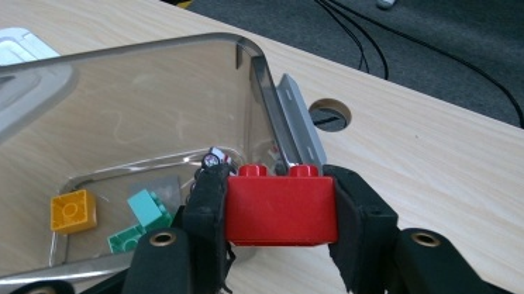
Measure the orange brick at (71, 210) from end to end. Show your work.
Real size ≈ 3.8 cm
Endpoints: (67, 192), (77, 232)
Size in the image = √((77 − 67)² + (232 − 192)²) = 41 px
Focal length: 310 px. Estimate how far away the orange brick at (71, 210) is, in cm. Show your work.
Distance = focal length × real size / size in the image = 310 × 3.8 / 41 = 28.7 cm
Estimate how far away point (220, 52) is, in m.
0.24
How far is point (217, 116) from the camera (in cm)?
29.8
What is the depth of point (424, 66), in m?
1.25
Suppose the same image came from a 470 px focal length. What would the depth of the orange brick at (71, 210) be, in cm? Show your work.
Distance = focal length × real size / size in the image = 470 × 3.8 / 41 = 43.6 cm
